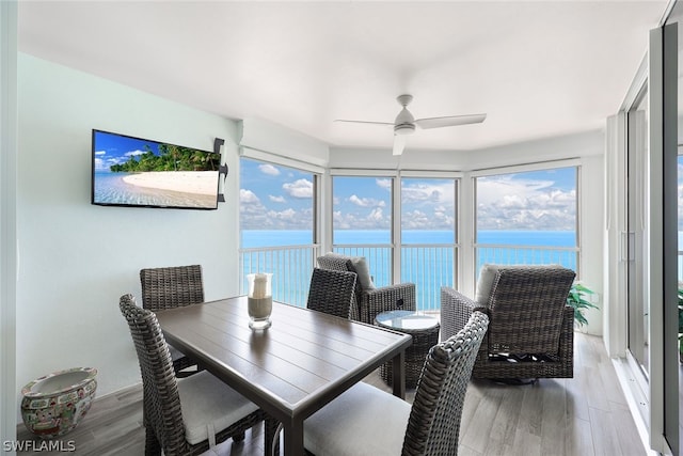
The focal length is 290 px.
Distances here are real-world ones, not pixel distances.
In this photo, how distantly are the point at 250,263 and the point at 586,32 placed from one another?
347cm

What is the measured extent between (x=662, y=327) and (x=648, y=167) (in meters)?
0.91

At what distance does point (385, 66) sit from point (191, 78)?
1.49 metres

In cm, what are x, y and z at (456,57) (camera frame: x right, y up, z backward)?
(77, 114, -193)

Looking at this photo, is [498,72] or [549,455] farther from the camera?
[498,72]

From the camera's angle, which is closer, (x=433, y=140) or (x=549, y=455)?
(x=549, y=455)

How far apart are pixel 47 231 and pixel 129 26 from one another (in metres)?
1.49

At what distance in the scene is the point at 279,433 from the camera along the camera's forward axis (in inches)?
54.8

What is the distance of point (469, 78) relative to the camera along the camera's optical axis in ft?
7.28

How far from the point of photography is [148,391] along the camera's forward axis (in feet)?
4.33

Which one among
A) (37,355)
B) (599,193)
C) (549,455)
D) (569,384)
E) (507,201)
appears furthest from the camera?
(507,201)

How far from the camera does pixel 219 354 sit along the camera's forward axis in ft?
4.29

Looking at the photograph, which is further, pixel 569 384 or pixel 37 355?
pixel 569 384

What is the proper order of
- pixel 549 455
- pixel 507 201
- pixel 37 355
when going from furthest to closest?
1. pixel 507 201
2. pixel 37 355
3. pixel 549 455

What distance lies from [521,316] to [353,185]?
120 inches

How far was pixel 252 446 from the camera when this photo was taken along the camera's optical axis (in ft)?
5.66

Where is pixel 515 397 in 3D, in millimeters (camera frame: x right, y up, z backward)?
(1336, -1299, -2211)

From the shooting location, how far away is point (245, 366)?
3.92 ft

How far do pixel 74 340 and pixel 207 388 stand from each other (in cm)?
147

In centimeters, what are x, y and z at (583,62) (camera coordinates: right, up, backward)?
(168, 115, -200)

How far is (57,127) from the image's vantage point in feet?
6.71

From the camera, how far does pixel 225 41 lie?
1766 mm

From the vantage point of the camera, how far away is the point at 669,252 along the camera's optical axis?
1.57 meters
